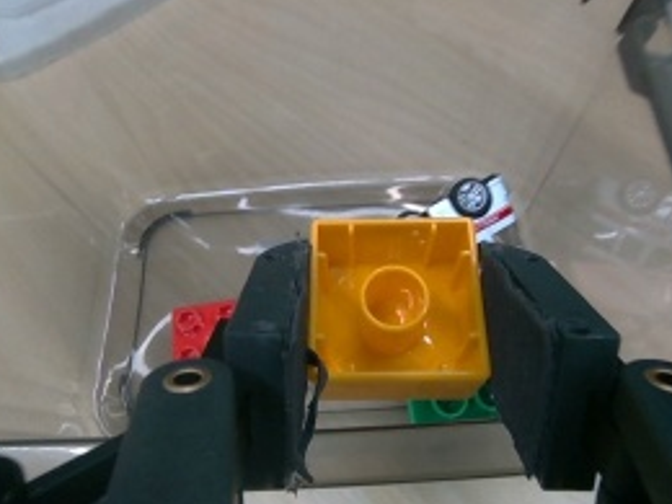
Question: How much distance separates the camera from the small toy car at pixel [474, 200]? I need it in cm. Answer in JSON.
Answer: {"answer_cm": 22}

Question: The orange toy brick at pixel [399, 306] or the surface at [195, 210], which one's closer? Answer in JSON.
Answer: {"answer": "orange toy brick at pixel [399, 306]"}

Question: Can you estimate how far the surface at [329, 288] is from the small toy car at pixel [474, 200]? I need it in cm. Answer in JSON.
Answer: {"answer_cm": 13}

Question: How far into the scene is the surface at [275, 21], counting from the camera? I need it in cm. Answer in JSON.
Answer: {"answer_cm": 33}

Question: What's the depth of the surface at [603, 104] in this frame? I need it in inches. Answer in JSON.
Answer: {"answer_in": 7}

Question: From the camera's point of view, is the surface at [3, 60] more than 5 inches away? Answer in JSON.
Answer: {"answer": true}

